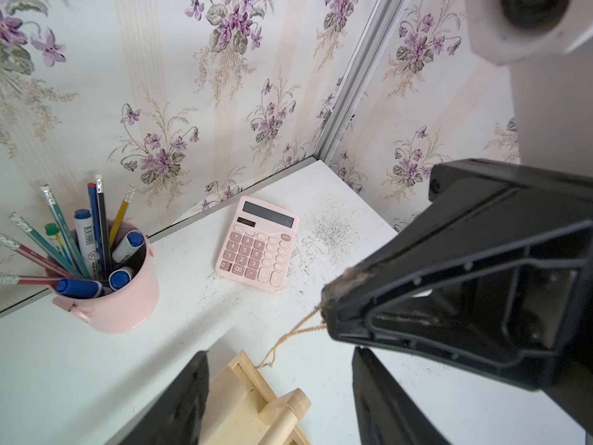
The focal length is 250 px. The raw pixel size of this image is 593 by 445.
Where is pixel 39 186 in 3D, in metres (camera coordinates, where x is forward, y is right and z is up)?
(0.257, -0.280, 0.037)

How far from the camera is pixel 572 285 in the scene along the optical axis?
0.254ft

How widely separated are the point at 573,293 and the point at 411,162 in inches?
21.73

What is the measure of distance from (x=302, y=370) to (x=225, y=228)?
25.7cm

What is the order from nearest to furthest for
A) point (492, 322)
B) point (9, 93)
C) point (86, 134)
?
point (492, 322)
point (9, 93)
point (86, 134)

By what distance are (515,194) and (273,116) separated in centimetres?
44.4

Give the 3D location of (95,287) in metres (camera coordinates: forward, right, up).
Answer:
(0.256, -0.214, -0.065)

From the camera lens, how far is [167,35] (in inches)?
10.18

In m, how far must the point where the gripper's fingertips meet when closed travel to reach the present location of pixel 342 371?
0.34

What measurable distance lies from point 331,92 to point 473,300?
0.55m

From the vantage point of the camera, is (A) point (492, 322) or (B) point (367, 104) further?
(B) point (367, 104)

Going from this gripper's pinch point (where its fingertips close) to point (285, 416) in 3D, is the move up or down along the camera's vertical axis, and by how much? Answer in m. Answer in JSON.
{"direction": "down", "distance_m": 0.102}

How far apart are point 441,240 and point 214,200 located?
1.542 ft

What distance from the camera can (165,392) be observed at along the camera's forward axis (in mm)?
71

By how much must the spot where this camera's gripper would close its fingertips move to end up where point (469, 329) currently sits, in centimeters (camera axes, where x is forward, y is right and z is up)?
(0.7, 7.3, 1.0)

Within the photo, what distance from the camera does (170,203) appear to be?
41.9cm

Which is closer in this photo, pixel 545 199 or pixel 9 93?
pixel 545 199

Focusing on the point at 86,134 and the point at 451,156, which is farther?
the point at 451,156

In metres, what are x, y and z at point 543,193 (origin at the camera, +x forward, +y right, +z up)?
(0.085, 0.080, 0.009)

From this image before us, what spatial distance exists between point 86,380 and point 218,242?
237mm

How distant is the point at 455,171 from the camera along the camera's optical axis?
0.399 feet

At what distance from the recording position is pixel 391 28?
48.8cm

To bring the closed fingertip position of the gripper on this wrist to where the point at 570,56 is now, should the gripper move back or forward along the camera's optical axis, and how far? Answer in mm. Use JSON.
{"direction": "back", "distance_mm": 17}

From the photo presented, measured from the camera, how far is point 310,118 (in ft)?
1.88

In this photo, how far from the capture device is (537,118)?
97 mm

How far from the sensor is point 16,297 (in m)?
0.31

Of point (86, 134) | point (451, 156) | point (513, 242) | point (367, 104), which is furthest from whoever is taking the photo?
point (367, 104)
